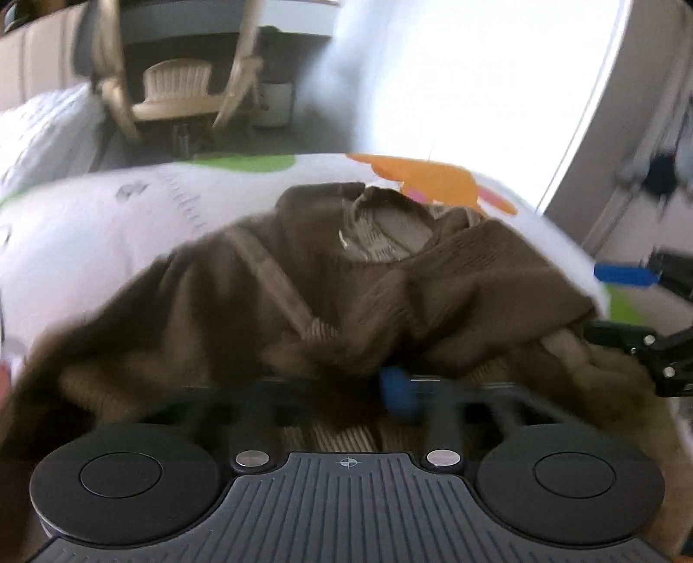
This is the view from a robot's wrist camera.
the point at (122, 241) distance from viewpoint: 20.7 cm
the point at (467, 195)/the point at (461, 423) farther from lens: the point at (467, 195)
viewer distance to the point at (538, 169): 59.1 cm
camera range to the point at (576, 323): 16.3 cm
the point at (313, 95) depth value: 138.0 cm
